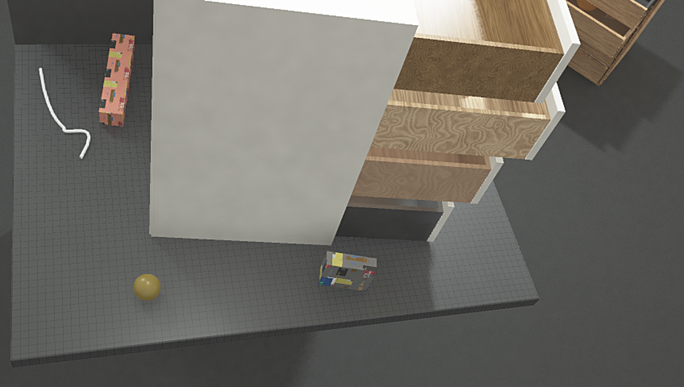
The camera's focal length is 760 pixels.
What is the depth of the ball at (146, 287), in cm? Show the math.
Actual size ≈ 4.1 cm
Edges: (133, 287), (160, 287)
Size in pixels = 160 - 133 = 27 px
Depth = focal length × actual size / size in pixels = 760 × 4.1 / 27 = 115.4 cm
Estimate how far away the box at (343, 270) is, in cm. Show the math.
Actual size ≈ 9.4 cm
Edges: (320, 267), (374, 275)
Size in pixels = √((374 - 320)² + (275 - 267)²) = 55 px
Depth = focal length × actual size / size in pixels = 760 × 9.4 / 55 = 129.9 cm
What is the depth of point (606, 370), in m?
2.224
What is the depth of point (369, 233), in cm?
137.6
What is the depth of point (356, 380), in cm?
203.9
